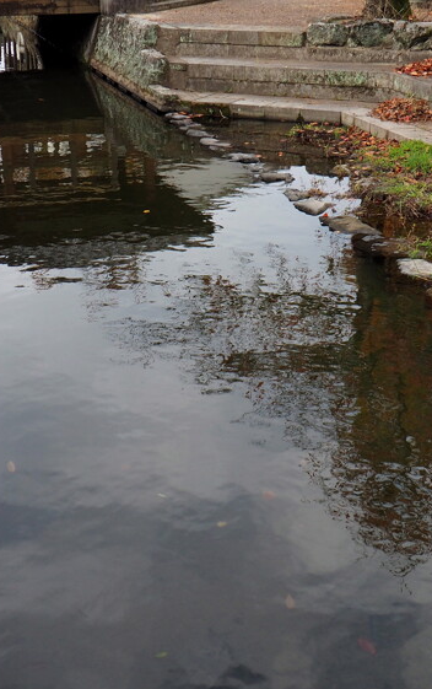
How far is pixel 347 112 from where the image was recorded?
1390 cm

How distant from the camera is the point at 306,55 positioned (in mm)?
15990

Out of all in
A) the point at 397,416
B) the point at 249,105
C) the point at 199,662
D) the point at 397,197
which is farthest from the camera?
the point at 249,105

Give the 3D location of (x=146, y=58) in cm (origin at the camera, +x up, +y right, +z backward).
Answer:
(468, -114, -1626)

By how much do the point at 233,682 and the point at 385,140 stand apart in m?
9.48

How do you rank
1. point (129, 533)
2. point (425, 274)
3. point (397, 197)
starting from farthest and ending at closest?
1. point (397, 197)
2. point (425, 274)
3. point (129, 533)

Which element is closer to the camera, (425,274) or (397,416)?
(397,416)

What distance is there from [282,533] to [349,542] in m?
0.33

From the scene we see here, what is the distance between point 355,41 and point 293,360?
10.2 metres

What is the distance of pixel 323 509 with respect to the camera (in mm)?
5374

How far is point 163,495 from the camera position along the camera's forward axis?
5.51 m

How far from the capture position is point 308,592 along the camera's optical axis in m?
4.75

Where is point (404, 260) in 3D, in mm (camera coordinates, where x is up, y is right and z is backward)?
(719, 1617, -8698)

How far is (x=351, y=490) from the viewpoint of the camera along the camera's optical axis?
5.53m

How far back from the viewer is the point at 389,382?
671 centimetres

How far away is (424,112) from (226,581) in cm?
969

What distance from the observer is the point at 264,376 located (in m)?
6.85

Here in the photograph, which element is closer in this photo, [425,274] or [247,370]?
[247,370]

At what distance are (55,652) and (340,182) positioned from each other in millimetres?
7962

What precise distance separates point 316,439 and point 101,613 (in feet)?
6.30

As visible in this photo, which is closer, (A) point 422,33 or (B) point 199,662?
(B) point 199,662

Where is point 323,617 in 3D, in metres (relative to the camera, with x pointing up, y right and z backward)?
(-1.18, 0.47, -4.59)

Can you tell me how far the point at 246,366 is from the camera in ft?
22.9
